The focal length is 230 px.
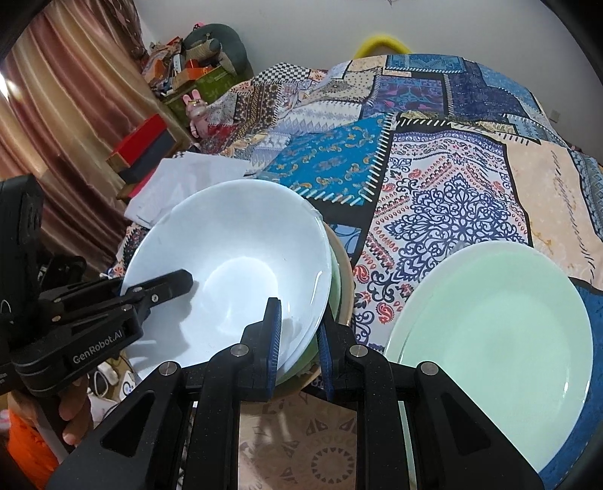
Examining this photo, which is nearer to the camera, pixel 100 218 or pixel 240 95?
pixel 240 95

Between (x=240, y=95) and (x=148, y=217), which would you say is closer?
(x=148, y=217)

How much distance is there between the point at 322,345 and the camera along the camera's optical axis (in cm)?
8.7

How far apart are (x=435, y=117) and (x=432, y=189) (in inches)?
8.50

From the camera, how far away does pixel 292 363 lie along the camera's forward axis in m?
0.09

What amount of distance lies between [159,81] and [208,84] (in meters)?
0.42

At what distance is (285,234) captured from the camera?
14.7cm

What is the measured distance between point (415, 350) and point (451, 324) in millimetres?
34

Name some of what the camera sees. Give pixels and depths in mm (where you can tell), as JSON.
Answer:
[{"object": "pale green bowl", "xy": [334, 271]}, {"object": "round pale green plate", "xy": [498, 331]}, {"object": "tablecloth", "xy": [452, 196], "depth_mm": 185}, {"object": "tan bowl", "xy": [346, 286], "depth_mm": 133}]

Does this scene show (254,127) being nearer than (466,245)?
No

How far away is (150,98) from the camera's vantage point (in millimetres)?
1103

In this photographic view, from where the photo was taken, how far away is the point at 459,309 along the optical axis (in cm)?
12.6

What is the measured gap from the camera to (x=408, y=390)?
2.43 inches

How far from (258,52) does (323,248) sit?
172.6 centimetres

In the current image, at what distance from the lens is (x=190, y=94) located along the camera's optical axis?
0.76m

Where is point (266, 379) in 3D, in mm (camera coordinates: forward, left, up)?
(66, 9, -41)

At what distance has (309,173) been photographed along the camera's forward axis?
0.28 m

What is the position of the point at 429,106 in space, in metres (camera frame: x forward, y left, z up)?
(0.392, -0.307, 0.330)
